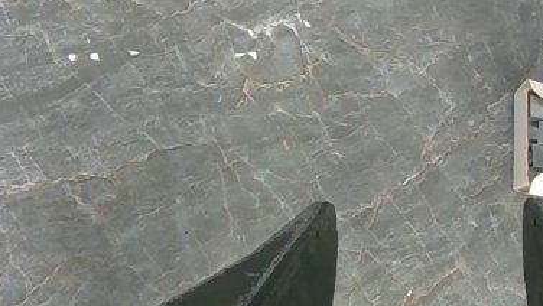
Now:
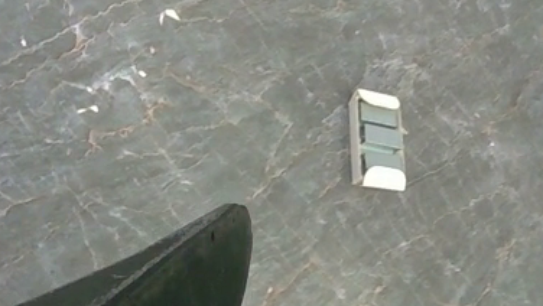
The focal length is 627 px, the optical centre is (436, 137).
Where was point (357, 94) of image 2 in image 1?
[527, 84]
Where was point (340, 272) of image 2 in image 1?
[485, 284]
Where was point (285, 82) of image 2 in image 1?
[453, 58]
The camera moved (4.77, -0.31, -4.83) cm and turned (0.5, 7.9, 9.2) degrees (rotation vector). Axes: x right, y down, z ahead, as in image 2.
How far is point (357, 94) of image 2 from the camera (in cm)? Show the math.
Match in image 1: (527, 84)
Lens distortion: small
Without the rotation = (527, 84) rotated by (-0.5, -7.9, -9.2) degrees = (431, 83)
Parallax in x = 431 − 357 = 74 px
Pixels from centre = 431 − 436 = -5 px
Depth = (focal length × move right − pixels from centre × move ahead) / parallax = (627 × 4.77 − (-5) × (-4.83)) / 74 = (2990.79 − 24.15) / 74 = 2966.64 / 74 = 40.1 cm
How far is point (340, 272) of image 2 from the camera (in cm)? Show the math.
Match in image 1: (485, 284)
Lens distortion: small
Without the rotation = (485, 284) rotated by (-0.5, -7.9, -9.2) degrees = (422, 286)
Parallax in x = 422 − 340 = 82 px
Pixels from centre = 422 − 436 = -14 px
Depth = (focal length × move right − pixels from centre × move ahead) / parallax = (627 × 4.77 − (-14) × (-4.83)) / 82 = (2990.79 − 67.62) / 82 = 2923.17 / 82 = 35.6 cm
